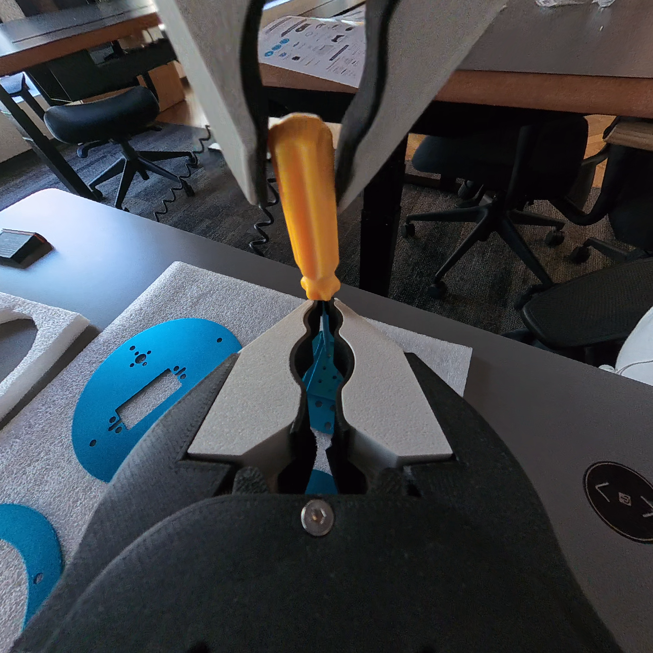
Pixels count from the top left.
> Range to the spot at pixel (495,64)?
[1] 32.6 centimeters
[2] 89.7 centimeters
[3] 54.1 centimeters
[1]
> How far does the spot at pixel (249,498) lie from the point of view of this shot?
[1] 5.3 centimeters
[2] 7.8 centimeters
[1]
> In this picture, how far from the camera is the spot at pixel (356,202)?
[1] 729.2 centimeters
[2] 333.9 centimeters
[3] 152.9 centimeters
[3]
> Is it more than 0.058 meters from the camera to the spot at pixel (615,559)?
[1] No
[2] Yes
[2]
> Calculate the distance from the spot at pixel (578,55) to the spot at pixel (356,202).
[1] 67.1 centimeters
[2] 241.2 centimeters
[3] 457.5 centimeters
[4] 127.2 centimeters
[4]
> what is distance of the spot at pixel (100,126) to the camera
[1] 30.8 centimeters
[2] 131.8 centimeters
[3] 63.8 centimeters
[2]
